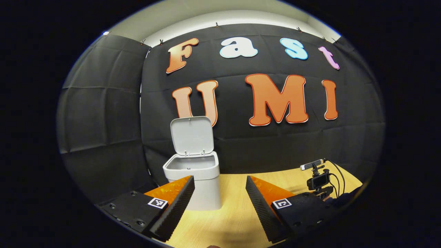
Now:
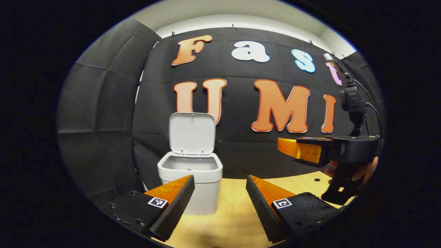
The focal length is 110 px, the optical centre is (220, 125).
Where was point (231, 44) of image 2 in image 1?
[218, 43]
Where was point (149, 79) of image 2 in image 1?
[148, 90]
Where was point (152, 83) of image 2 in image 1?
[151, 93]
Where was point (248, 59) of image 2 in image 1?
[237, 56]
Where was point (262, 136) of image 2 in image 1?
[261, 130]
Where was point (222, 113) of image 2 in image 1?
[218, 113]
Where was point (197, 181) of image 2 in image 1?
[200, 178]
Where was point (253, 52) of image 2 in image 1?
[240, 48]
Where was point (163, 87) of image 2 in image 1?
[163, 95]
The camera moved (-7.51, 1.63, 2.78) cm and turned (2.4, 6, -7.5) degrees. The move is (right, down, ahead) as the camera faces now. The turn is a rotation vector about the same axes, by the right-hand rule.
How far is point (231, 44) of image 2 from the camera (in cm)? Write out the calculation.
Same point in image 1: (218, 43)
Lens distortion: too large to triangulate
Depth ≈ 58.1 cm
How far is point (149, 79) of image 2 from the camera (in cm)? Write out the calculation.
Same point in image 1: (148, 90)
Lens distortion: too large to triangulate
Depth ≈ 63.4 cm
